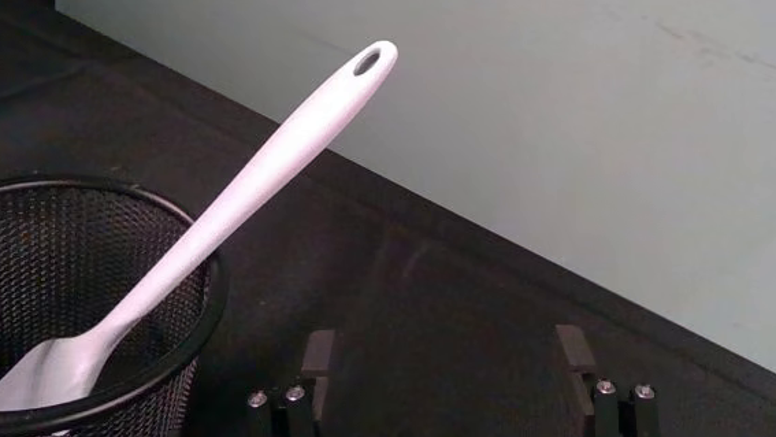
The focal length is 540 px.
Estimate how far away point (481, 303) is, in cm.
34.9
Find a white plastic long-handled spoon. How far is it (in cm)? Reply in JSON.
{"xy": [58, 371], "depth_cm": 16.0}
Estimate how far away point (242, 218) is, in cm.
17.2
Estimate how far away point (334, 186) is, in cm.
38.5
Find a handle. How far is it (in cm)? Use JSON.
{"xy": [329, 110], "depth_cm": 16.9}
